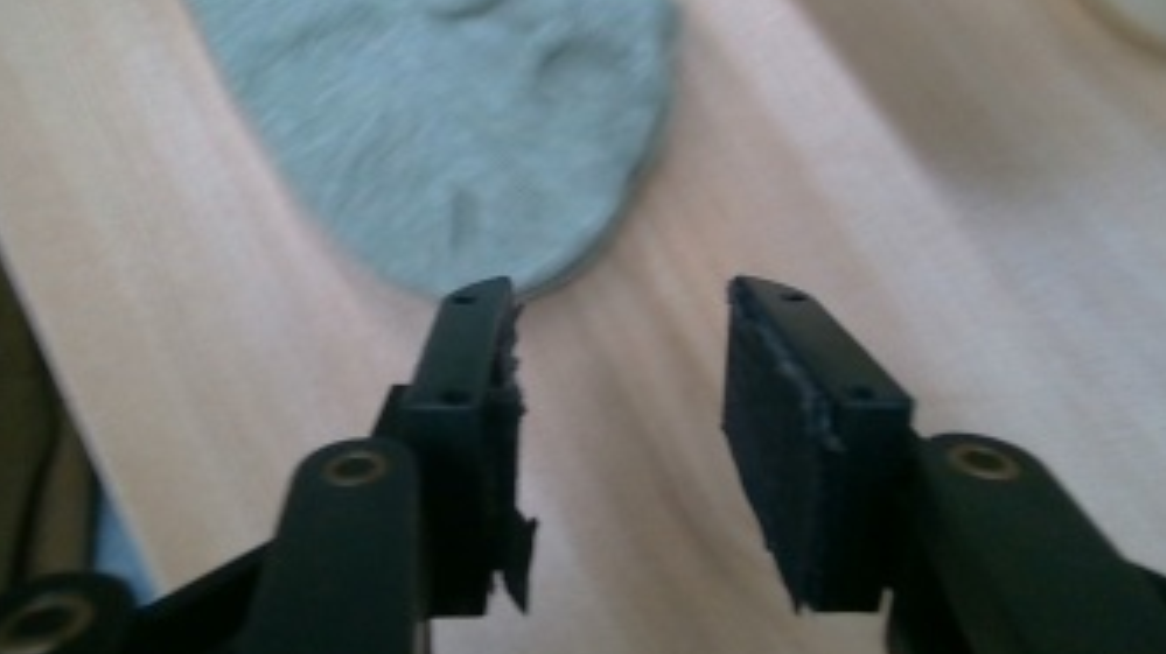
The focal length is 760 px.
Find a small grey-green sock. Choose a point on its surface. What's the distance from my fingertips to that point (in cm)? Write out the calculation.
Where the fingertips would meet: at (615, 330), depth ~ 11.2 cm
Small grey-green sock: at (439, 54), depth ~ 16.3 cm
Ahead = object depth - fingertip depth = 16.3 - 11.2 = 5.1 cm
Right of the fingertips ~ -3.4 cm
Down from the fingertips ~ -5.6 cm
Straight-line distance = sqrt(ahead**2 + right**2 + down**2) = sqrt(5.1**2 + (-3.4)**2 + (-5.6)**2) = 8.3 cm
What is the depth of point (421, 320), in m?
0.157
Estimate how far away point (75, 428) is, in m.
0.231
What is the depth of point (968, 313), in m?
0.141
